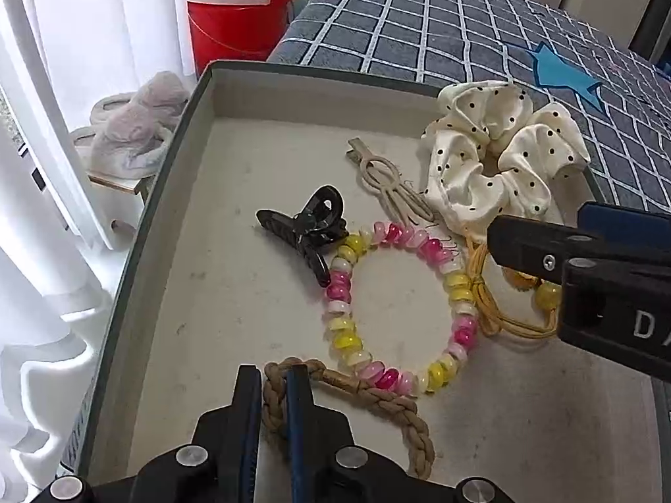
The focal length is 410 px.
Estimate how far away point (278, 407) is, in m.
0.127
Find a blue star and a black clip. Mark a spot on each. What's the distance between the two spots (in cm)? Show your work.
Blue star: pixel (554, 70), depth ≈ 29.5 cm
Black clip: pixel (321, 225), depth ≈ 15.5 cm
Offset in the image plane ≈ 31.6 cm
Depth offset = 29.5 − 15.5 = 14.0 cm
Total distance = √(offset in the image plane² + depth offset²) = √(31.6² + 14.0²) = 34.6 cm
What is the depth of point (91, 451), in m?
0.098
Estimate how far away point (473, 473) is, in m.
0.122
